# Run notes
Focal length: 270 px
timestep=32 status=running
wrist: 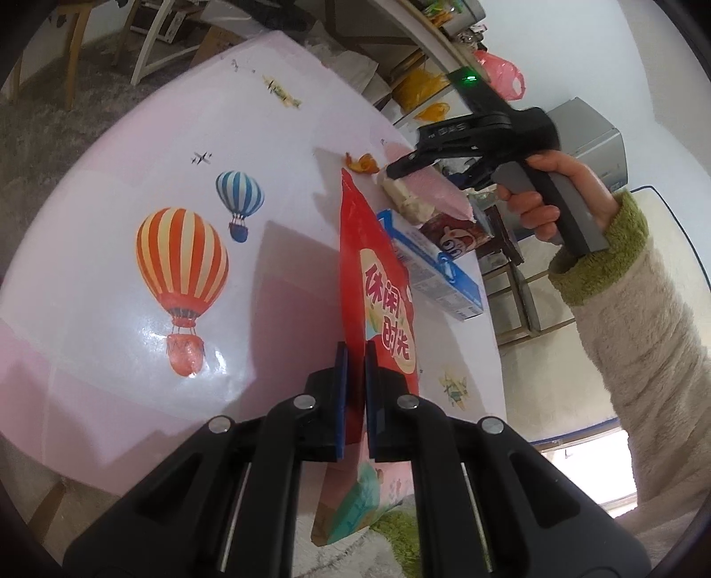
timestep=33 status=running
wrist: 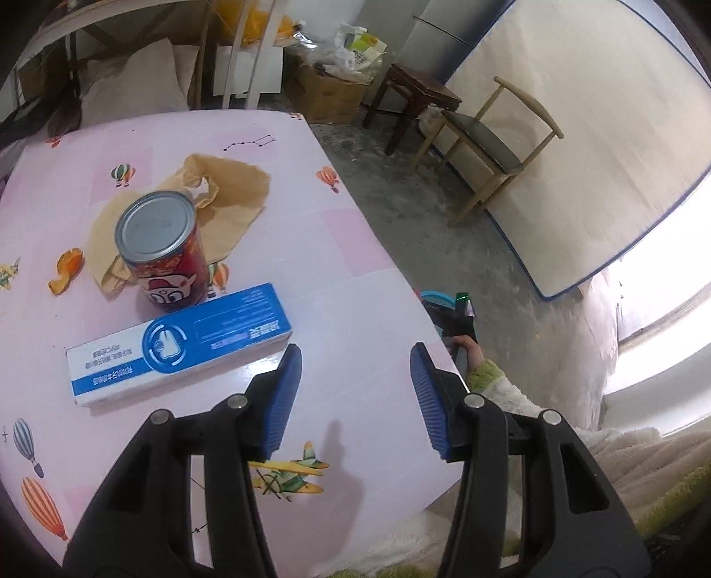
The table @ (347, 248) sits 12 inches from the camera.
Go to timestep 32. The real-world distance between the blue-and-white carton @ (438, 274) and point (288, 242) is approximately 7 inches.
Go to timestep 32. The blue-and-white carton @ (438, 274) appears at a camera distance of 11 inches.
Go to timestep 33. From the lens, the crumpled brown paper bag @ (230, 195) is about 10 inches away.
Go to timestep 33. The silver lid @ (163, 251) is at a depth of 5 inches.
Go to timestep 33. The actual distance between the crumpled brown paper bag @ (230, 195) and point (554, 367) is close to 60 inches.
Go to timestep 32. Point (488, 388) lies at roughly 14 inches from the camera.
